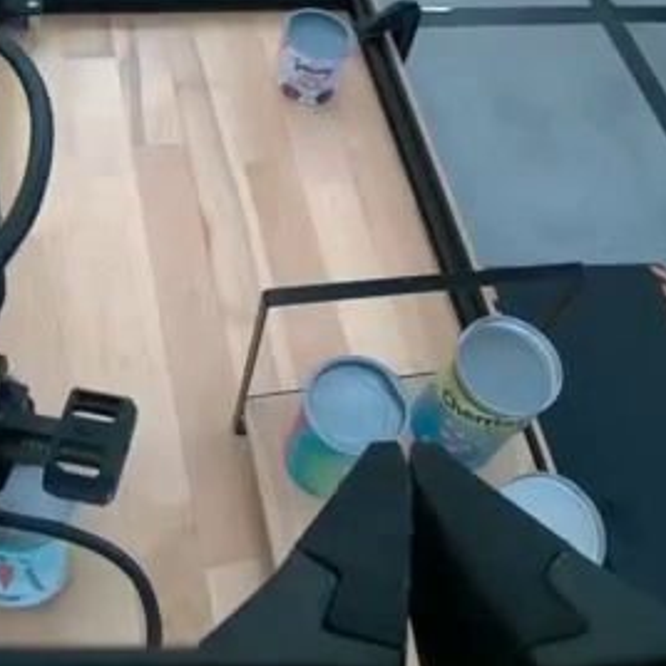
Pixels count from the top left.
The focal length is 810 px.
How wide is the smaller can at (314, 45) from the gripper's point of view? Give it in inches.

2.4 in

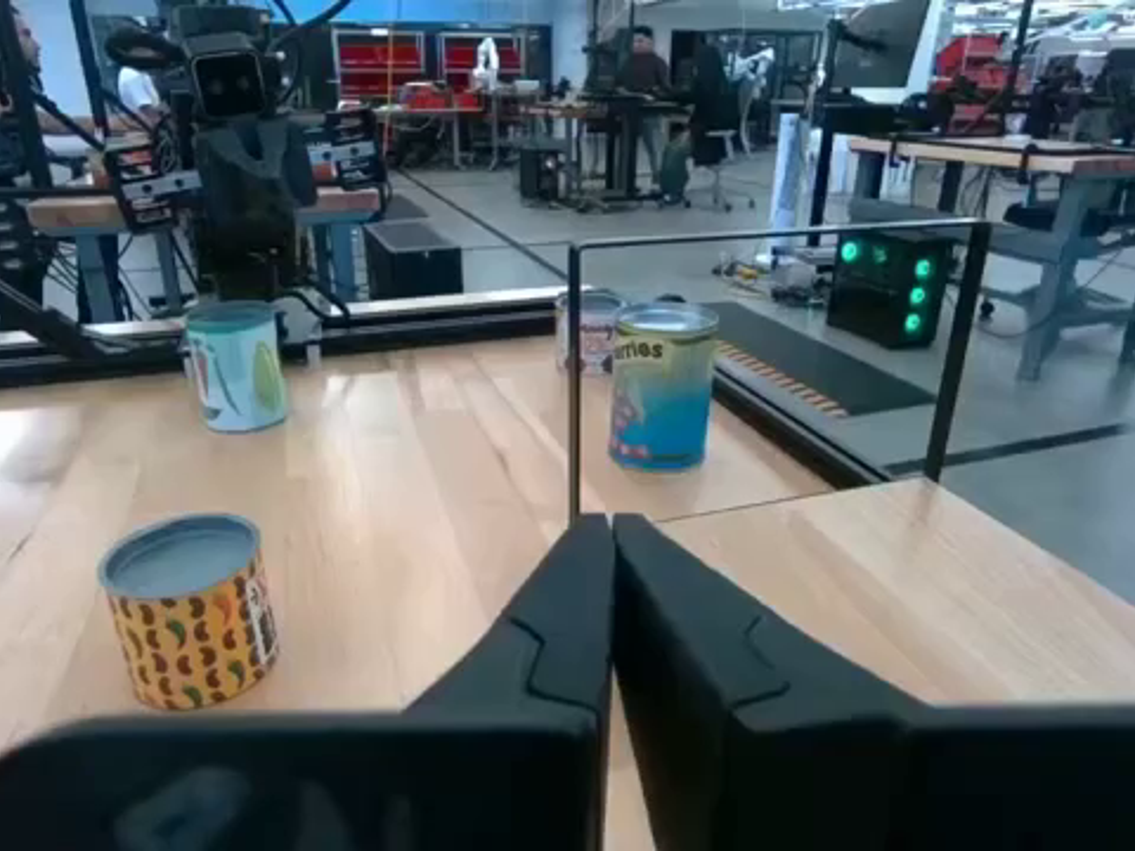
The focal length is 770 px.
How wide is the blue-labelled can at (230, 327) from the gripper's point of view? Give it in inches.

2.6 in

